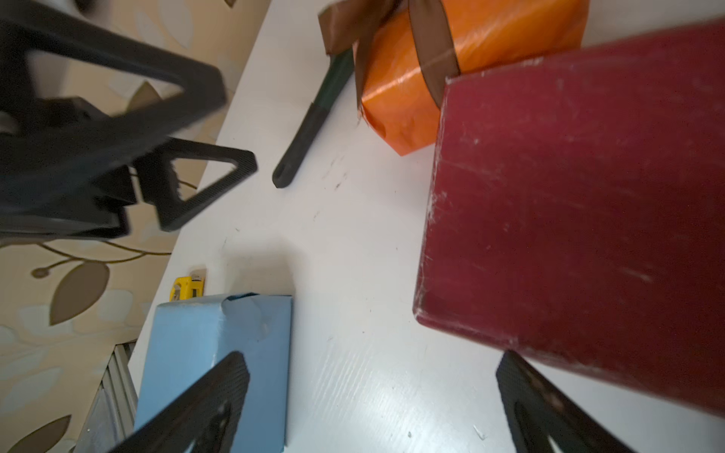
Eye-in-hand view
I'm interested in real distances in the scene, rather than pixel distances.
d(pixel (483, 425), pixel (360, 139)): 9.8 inches
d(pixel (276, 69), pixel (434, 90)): 13.5 inches
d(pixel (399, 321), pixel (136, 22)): 22.1 inches
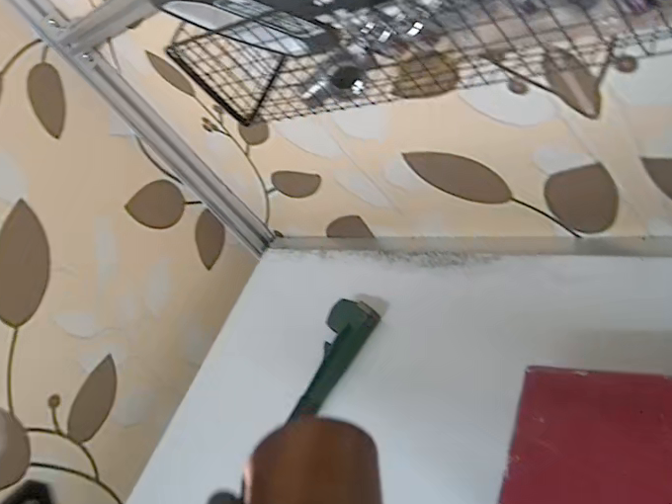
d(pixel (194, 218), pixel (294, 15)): 27.0 inches
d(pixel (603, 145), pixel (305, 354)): 16.4 inches
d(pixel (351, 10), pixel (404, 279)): 19.7 inches
